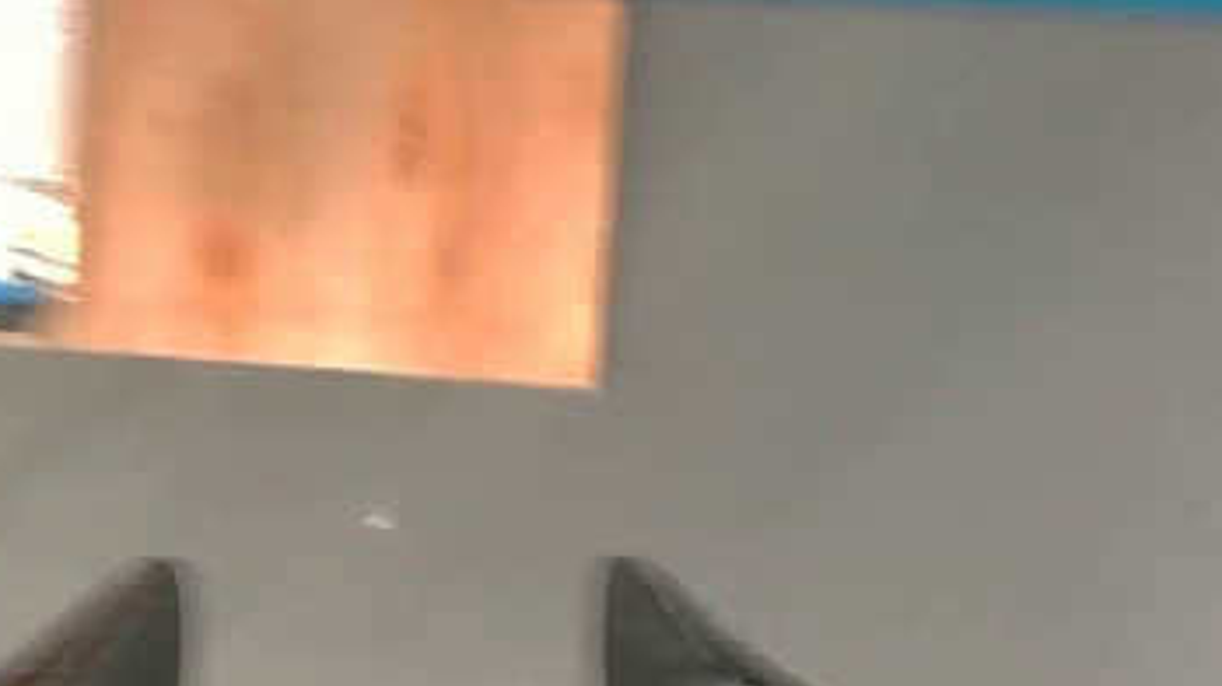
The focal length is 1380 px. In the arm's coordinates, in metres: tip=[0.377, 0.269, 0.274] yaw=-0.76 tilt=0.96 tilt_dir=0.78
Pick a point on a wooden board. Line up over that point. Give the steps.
Wooden board: at (351, 176)
Where the gripper would land: (359, 548)
Offset right in the image: about -0.004 m
Offset up in the image: about 0.108 m
Image right, in the arm's axes = (cos(yaw), sin(yaw)) = (cos(-0.76), sin(-0.76)) = (0.725, -0.689)
Image up, in the arm's axes = (-sin(yaw), cos(yaw)) = (0.689, 0.725)
Move = offset right * image right + offset up * image up = -0.004 * (0.725, -0.689) + 0.108 * (0.689, 0.725) = (0.072, 0.081) m
Target = tip + move = (0.377, 0.269) + (0.072, 0.081) = (0.449, 0.350) m
Distance to move = sqrt(0.072^2 + 0.081^2) = 0.108 m
Lined up to begin with (within 0.02 m)? 0.108 >= 0.02, so no
